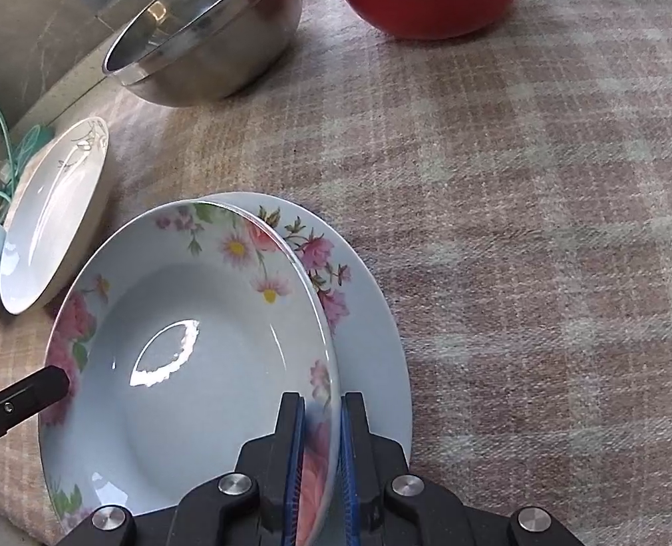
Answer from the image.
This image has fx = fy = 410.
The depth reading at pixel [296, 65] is 241 millimetres.
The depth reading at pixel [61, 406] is 176 millimetres.
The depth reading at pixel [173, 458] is 165 millimetres.
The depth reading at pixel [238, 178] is 221 millimetres.
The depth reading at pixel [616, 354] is 123 millimetres.
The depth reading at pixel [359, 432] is 96 millimetres.
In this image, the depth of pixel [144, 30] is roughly 253 millimetres.
